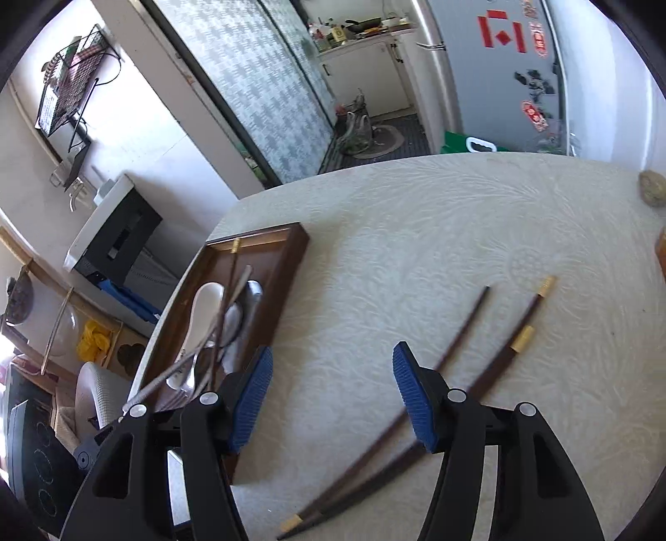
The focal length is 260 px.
Measured in 3D, the distance from point (118, 350) to point (529, 239) is one hundred thirty-nine centimetres.
Measured in 3D, the distance from point (308, 318) to point (366, 129) is one hundred sixty-four centimetres.
Measured in 3D, the distance from point (292, 335) to point (487, 318) is seventeen centimetres.
The distance from the camera to point (118, 350) is eighty-four centimetres.
The estimated depth of point (292, 335) from the camera is twenty-three centimetres.
How much farther point (308, 318) is than point (487, 318) from the camera: seven centimetres.
In camera coordinates, point (529, 239) has a depth of eighteen centimetres.
The camera depth at point (165, 253) is one hundred six centimetres.
